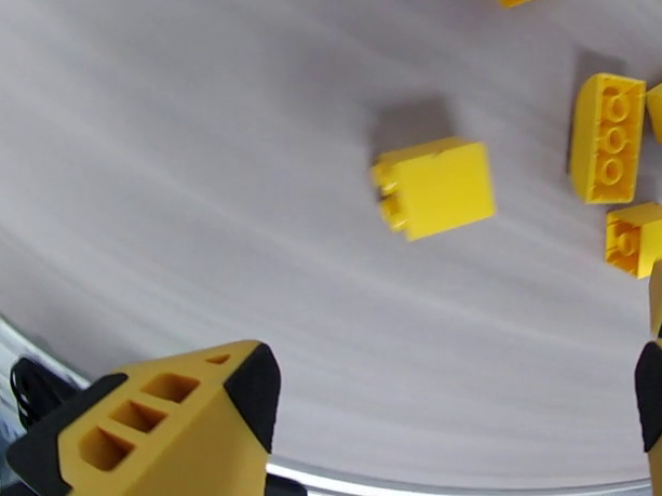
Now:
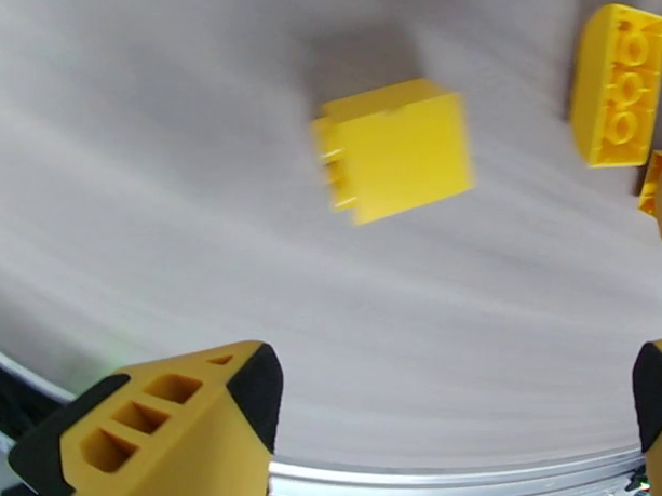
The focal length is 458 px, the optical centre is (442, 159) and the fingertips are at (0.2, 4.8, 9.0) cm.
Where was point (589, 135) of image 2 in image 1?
[584, 178]
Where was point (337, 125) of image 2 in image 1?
[393, 166]
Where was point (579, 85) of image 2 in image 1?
[575, 139]
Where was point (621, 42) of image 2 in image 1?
[606, 103]
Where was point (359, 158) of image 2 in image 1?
[410, 189]
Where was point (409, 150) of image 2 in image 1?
[448, 184]
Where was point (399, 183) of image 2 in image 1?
[439, 208]
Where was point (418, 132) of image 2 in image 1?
[455, 170]
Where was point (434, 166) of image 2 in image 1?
[466, 196]
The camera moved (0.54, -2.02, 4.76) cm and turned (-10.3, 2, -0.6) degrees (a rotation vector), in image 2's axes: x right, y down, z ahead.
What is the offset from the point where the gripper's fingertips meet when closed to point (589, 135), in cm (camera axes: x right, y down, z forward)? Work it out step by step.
Same point in image 1: (584, 178)
Lens distortion: small
With the camera's turn undone = (584, 178) rotated by (10.3, -2, 0.6) degrees = (568, 97)
Parallax in y = 97 − 135 = -38 px
Pixels from centre = 97 − 159 = -62 px
Depth = (focal length × move down − pixels from centre × move ahead) ÷ parallax = (458 × (-2.02) − (-62) × 4.76) ÷ (-38) = (-925.16 − (-295.12)) ÷ (-38) = -630.04 ÷ (-38) = 16.6 cm
Right of the camera ≈ 5.5 cm
Down from the camera ≈ -0.9 cm
Offset = (right, down, depth) − fingertips = (5.5, -0.9, 16.6) − (0.2, 4.8, 9.0) = (5.3, -5.7, 7.6) cm
If I closed now, would that point be between the fingertips? no
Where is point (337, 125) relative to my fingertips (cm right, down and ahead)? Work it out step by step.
Same point in image 1: (393, 166)
Lens distortion: small
With the camera's turn undone = (393, 166) rotated by (10.3, -2, 0.6) degrees = (376, 82)
Parallax in y = 82 − 125 = -43 px
Pixels from centre = 82 − 159 = -77 px
Depth = (focal length × move down − pixels from centre × move ahead) ÷ parallax = (458 × (-2.02) − (-77) × 4.76) ÷ (-43) = (-925.16 − (-366.52)) ÷ (-43) = -558.64 ÷ (-43) = 13.0 cm
Right of the camera = (x − centre x) × depth ÷ focal length = (337 − 442) × 13.0 ÷ 458 = -3.0 cm
Down from the camera = (y − centre y) × depth ÷ focal length = (125 − 159) × 13.0 ÷ 458 = -1.0 cm
Offset = (right, down, depth) − fingertips = (-3.0, -1.0, 13.0) − (0.2, 4.8, 9.0) = (-3.2, -5.8, 4.0) cm
If I closed now, would that point be between the fingertips? no
